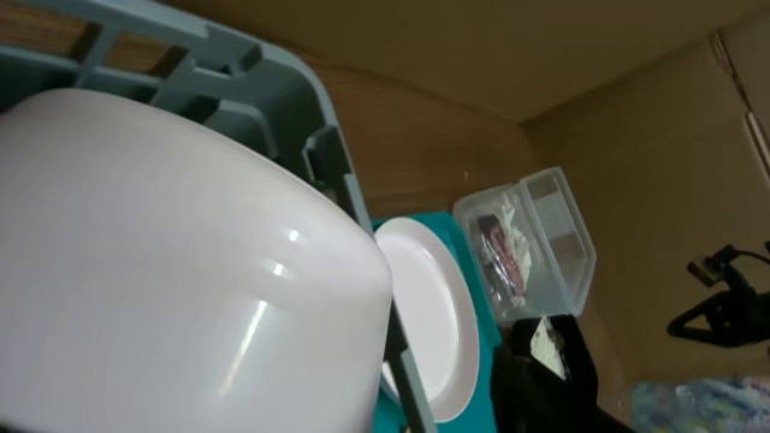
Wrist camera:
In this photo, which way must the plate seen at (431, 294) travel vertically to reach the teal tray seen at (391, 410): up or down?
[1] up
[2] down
2
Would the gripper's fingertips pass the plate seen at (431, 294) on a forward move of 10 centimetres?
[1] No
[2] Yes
1
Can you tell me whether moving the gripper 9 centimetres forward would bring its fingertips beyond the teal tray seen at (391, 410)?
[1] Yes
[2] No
2
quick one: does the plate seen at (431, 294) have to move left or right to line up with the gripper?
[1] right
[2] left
2
